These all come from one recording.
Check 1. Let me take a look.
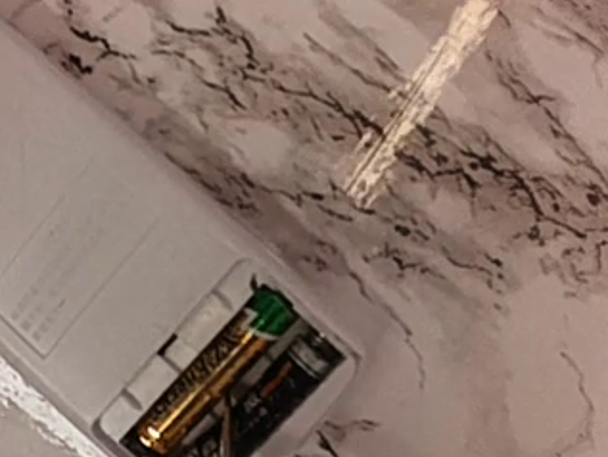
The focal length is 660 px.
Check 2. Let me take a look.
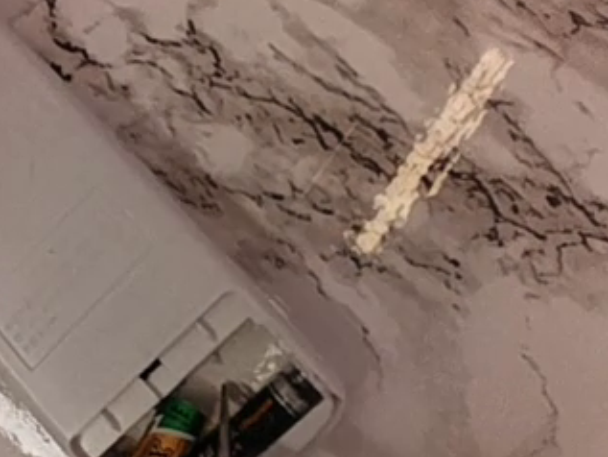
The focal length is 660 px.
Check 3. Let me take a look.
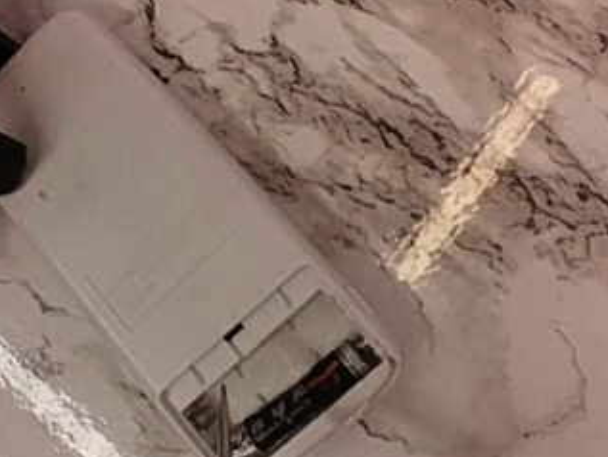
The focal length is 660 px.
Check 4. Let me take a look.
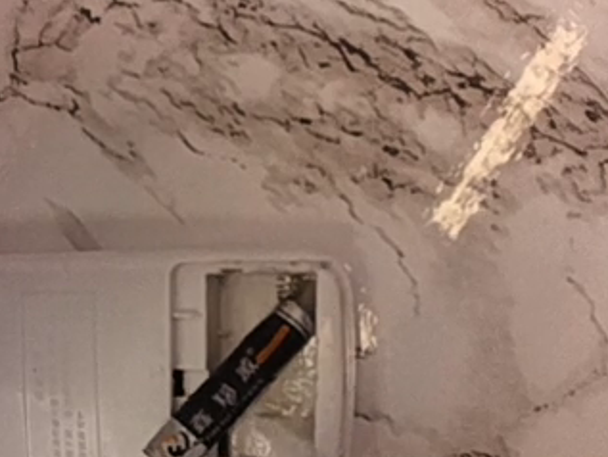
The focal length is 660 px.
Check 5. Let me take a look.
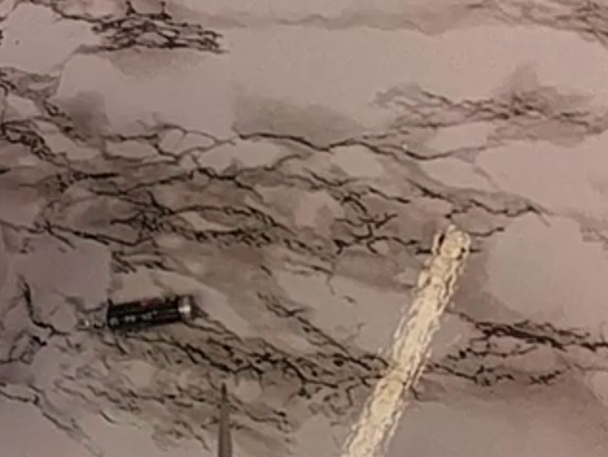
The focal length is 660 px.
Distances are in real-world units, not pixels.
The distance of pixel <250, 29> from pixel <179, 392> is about 16.4 cm.
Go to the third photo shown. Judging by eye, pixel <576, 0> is 17.0 cm from the camera.
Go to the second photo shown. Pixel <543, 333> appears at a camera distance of 14.0 cm.
